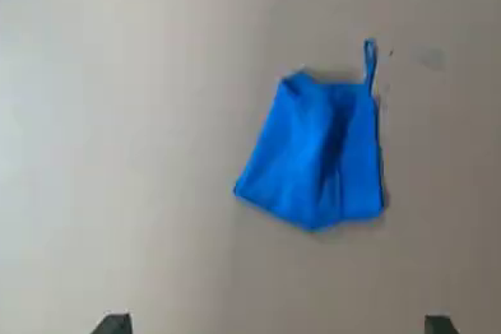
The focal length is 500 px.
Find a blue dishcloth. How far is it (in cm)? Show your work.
Pixel: (311, 174)
Edge pixels: (302, 72), (309, 229)
Size in pixels = √((309 − 302)² + (229 − 72)²) = 157 px
Actual size ≈ 16.8 cm
Depth = focal length × actual size ÷ size in pixels = 500 × 16.8 ÷ 157 = 53.5 cm
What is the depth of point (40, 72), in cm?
48.3
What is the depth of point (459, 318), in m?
0.58
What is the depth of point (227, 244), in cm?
53.5
